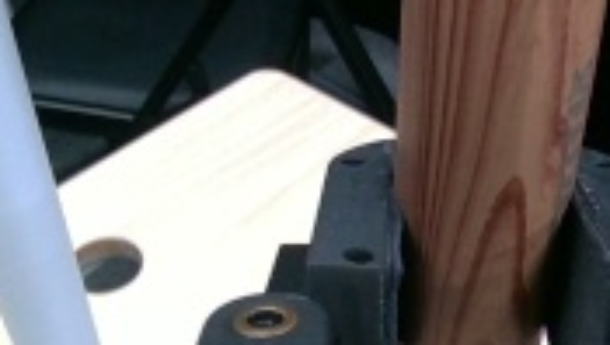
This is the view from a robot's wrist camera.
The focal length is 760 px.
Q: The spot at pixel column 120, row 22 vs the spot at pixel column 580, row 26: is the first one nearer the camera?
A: Nope
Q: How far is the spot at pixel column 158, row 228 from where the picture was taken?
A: ~55.9 centimeters
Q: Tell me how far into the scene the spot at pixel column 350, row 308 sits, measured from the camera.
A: ~8.2 centimeters
